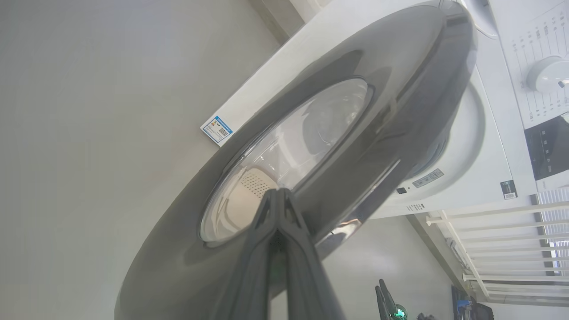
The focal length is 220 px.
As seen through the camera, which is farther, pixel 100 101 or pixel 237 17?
pixel 237 17

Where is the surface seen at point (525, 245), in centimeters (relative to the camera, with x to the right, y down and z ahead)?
(155.4, 59.1, 132.1)

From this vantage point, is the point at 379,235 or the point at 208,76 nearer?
the point at 208,76

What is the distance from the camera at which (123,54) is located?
0.59 metres

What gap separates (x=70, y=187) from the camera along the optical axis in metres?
0.44

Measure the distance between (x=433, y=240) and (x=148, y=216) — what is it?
182.5cm

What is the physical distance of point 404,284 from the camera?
129.8 cm

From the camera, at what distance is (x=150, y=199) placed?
1.775 feet

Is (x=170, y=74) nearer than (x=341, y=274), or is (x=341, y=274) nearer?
(x=170, y=74)

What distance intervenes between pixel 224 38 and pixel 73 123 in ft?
1.99

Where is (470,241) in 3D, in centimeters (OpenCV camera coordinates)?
(131.9, 62.0, 150.3)

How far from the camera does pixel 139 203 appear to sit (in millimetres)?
521

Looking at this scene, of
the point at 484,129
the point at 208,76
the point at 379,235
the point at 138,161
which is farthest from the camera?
the point at 379,235

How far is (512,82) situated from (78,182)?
2.768 ft

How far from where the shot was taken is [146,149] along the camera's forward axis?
0.57 meters

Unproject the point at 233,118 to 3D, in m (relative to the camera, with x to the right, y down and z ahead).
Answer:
(-0.148, -0.102, 0.608)

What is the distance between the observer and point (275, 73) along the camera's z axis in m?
0.46

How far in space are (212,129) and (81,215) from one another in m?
0.38

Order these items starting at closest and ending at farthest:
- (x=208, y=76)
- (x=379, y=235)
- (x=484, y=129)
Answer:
(x=484, y=129), (x=208, y=76), (x=379, y=235)

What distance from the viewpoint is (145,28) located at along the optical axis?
658 mm

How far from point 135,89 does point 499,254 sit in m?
2.28

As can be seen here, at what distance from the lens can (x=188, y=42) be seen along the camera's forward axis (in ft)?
2.46

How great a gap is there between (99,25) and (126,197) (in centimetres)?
48.6
